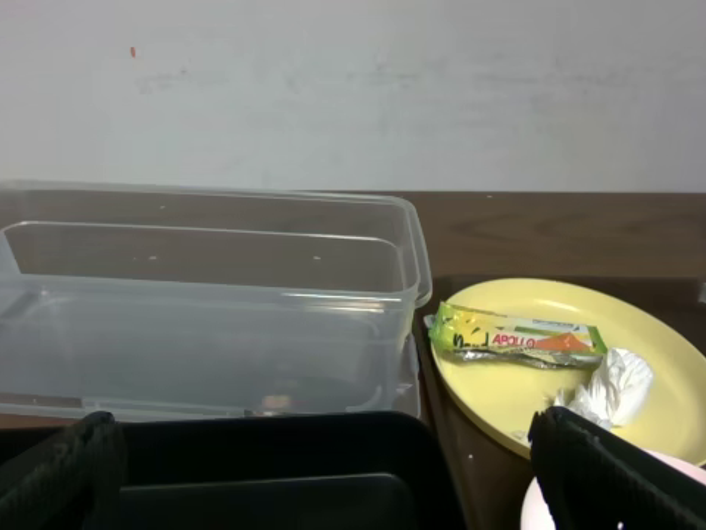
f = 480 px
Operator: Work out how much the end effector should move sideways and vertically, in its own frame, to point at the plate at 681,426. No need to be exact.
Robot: Right: 22 cm and down: 15 cm.
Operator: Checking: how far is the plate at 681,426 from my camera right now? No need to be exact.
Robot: 29 cm.
